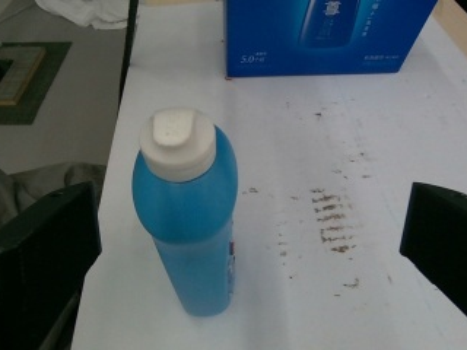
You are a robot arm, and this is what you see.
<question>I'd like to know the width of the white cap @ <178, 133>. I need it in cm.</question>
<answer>Approximately 3.1cm.</answer>
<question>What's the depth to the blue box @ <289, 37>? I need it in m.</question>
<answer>I'd say 0.398m.</answer>
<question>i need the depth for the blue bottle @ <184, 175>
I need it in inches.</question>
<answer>5.2in from the camera.</answer>
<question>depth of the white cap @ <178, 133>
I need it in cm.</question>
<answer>About 12.6cm.</answer>
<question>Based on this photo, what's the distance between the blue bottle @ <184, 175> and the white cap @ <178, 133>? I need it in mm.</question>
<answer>approx 18mm</answer>
